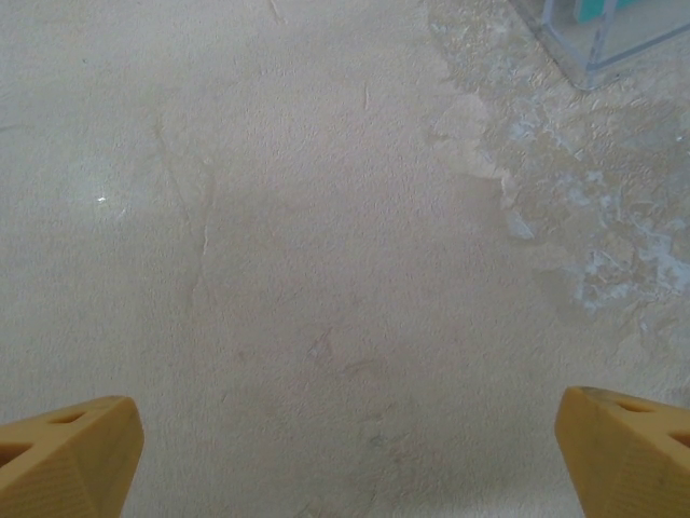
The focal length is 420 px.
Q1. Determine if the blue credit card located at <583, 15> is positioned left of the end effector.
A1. no

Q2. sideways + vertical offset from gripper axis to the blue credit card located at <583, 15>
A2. right 3.7 in / up 3.3 in

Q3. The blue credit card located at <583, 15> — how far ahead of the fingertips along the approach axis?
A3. 4.7 in

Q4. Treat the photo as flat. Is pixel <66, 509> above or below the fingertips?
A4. below

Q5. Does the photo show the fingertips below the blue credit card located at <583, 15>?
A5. yes

